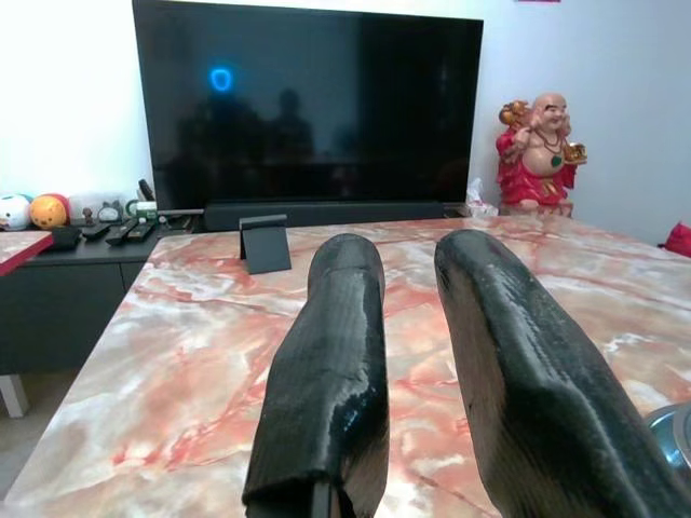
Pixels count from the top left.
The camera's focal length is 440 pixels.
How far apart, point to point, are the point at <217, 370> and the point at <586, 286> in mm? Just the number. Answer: 499
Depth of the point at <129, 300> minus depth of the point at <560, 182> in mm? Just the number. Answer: -1031
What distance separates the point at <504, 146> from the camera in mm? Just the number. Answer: 1510
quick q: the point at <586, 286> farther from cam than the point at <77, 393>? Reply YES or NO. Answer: YES
